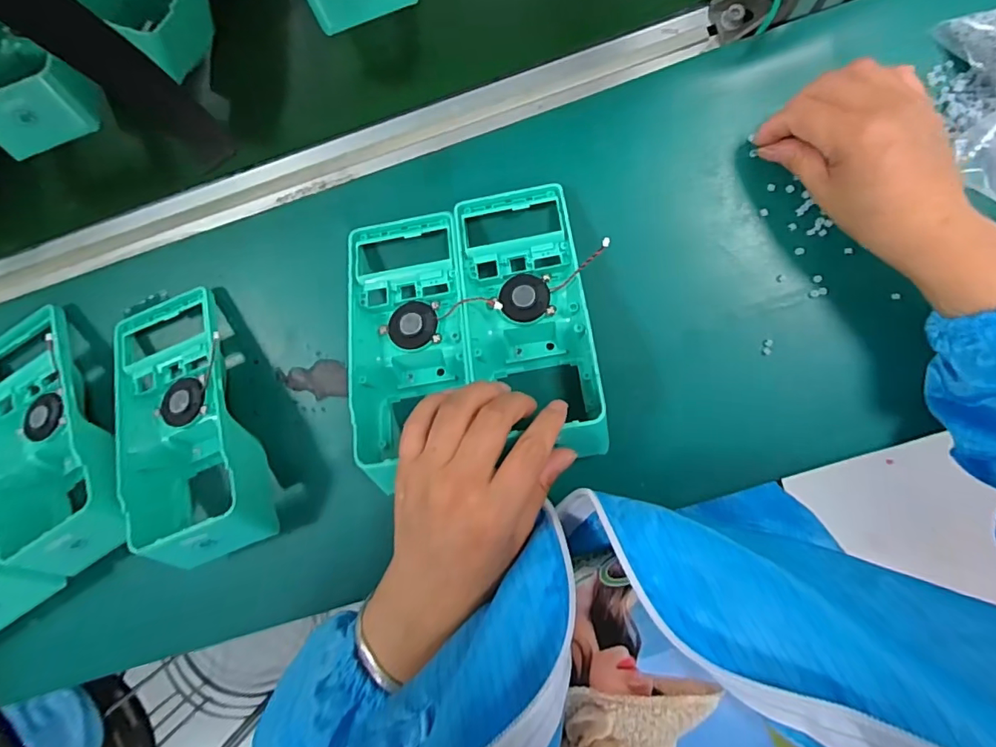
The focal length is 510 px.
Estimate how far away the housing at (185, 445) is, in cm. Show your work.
Endpoints: (133, 314), (216, 560)
True size ≈ 18.6 cm
Size in pixels = √((216 − 133)² + (560 − 314)²) = 260 px
Depth = focal length × true size ÷ size in pixels = 510 × 18.6 ÷ 260 = 36.5 cm
